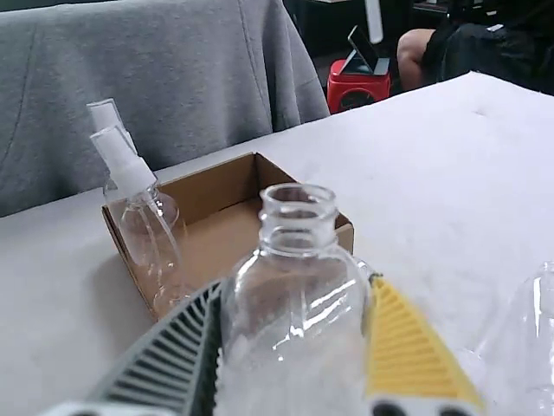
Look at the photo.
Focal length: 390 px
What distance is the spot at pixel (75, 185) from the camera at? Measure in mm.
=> 515 mm
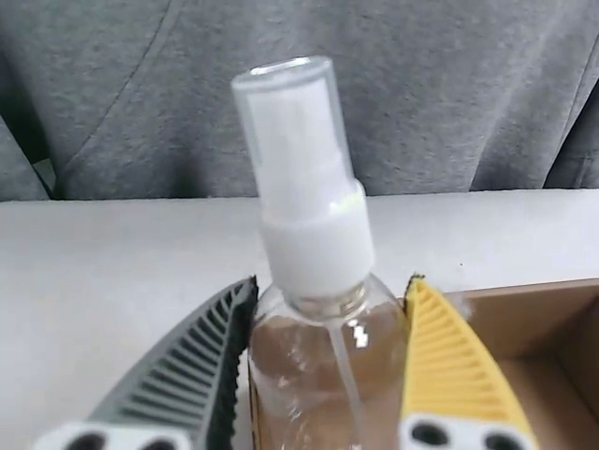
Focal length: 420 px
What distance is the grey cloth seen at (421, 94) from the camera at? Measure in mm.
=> 317 mm
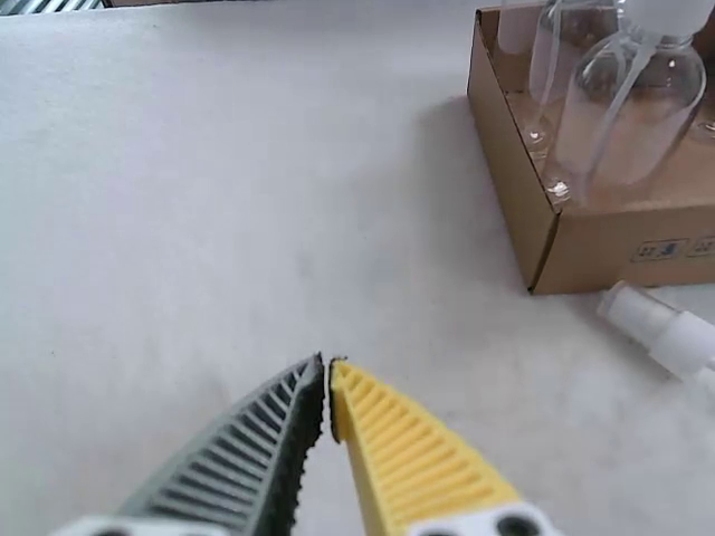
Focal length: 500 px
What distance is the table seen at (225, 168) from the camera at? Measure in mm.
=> 335 mm
